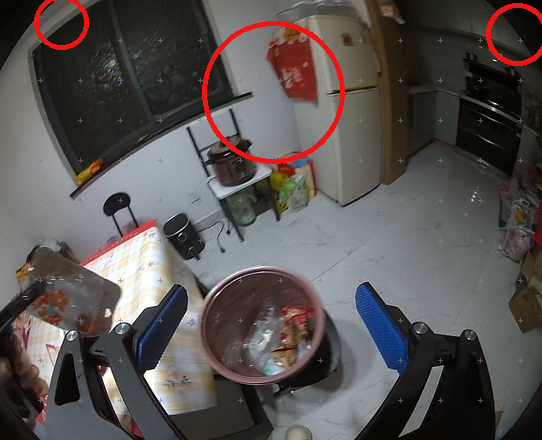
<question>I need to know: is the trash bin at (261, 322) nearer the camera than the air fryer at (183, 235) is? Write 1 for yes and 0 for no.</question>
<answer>1</answer>
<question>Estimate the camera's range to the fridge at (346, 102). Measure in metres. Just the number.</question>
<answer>1.02</answer>
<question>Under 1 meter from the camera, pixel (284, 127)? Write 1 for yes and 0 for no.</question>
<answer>0</answer>
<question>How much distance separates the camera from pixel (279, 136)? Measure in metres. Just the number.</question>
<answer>1.64</answer>
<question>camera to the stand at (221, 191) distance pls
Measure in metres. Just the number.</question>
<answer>1.30</answer>
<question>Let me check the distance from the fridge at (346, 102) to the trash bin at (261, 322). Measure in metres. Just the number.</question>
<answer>1.20</answer>
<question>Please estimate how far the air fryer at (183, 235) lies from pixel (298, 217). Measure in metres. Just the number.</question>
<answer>0.87</answer>
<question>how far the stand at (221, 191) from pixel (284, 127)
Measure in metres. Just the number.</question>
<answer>0.80</answer>
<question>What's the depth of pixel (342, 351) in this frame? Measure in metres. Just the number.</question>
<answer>0.83</answer>
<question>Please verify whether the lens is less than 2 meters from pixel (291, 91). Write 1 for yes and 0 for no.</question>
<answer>1</answer>
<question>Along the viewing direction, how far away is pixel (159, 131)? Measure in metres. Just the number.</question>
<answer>1.20</answer>
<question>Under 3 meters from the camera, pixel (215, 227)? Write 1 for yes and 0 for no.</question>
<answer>1</answer>
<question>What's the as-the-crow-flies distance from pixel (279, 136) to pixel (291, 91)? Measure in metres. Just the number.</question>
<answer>0.44</answer>
